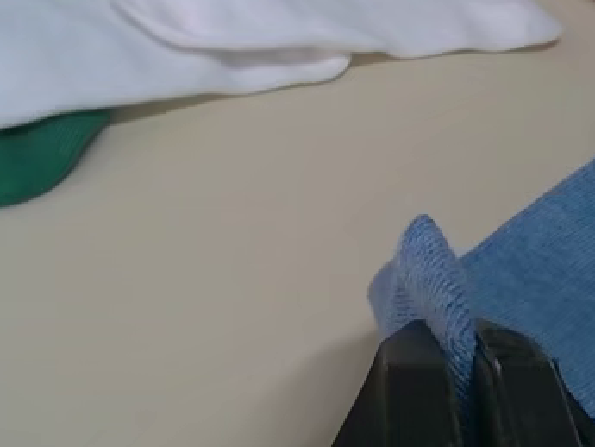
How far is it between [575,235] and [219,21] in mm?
157

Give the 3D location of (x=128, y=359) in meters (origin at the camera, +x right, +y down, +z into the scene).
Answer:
(-0.037, 0.031, 0.157)

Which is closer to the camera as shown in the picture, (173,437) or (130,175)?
(173,437)

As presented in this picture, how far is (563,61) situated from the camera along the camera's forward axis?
1.033 ft

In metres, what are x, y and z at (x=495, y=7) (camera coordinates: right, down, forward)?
(0.092, -0.101, 0.318)

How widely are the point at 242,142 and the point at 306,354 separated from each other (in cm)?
8.6

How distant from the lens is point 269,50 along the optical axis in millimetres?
257

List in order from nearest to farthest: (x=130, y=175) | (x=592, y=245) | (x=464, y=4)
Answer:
(x=592, y=245) < (x=130, y=175) < (x=464, y=4)

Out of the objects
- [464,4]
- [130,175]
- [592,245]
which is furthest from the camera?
[464,4]

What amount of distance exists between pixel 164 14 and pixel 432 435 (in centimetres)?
21.5

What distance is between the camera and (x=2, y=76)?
0.202 metres

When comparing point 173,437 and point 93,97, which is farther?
point 93,97

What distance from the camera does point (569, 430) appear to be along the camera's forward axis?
63mm

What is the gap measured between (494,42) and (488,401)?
10.51 inches

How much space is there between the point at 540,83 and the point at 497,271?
0.186 metres

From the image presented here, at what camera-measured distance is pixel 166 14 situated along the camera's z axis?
0.249 metres

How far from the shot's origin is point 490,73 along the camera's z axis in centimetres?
29.0

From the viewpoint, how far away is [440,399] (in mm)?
67

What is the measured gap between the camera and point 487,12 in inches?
12.46

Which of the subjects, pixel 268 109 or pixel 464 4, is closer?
pixel 268 109

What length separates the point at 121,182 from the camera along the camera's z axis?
201 mm

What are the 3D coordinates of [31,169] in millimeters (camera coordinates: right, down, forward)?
(-70, -14, 194)
